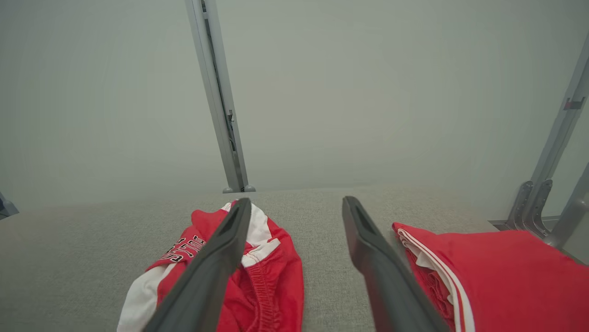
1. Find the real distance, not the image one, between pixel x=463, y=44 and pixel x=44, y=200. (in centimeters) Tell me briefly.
The Euclidean distance from pixel x=463, y=44 to pixel x=44, y=200 measures 154.2 centimeters.
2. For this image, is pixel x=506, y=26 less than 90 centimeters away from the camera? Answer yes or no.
yes
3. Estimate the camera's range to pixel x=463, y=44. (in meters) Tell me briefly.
The distance between the lens and pixel x=463, y=44 is 0.578 meters.
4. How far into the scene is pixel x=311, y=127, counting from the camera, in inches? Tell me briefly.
The camera sees pixel x=311, y=127 at a depth of 27.9 inches.
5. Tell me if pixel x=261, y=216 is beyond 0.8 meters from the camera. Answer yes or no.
no
